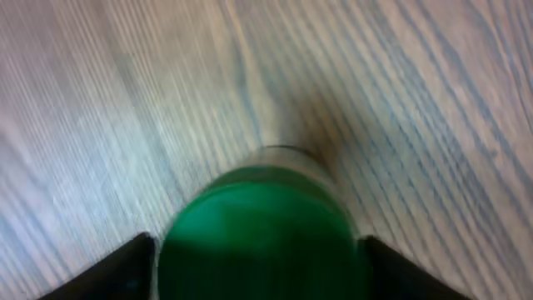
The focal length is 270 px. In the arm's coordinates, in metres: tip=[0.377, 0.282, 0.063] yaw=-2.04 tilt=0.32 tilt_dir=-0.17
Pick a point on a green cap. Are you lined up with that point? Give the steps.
Green cap: at (260, 237)
Spot straight below the gripper: (263, 248)
Offset right in the image ≈ 0.002 m
Offset up in the image ≈ 0.013 m
Image right, in the arm's axes = (cos(yaw), sin(yaw)) = (cos(-2.04), sin(-2.04)) = (-0.452, -0.892)
Image up, in the arm's axes = (-sin(yaw), cos(yaw)) = (0.892, -0.452)
Move = offset right · image right + offset up · image up = 0.002 · (-0.452, -0.892) + 0.013 · (0.892, -0.452) = (0.011, -0.008) m
New position = tip + move = (0.377, 0.282) + (0.011, -0.008) = (0.388, 0.274) m
Distance to move = √(0.011² + (-0.008)²) = 0.014 m
Lined up (within 0.02 m)? 0.014 < 0.02, so yes
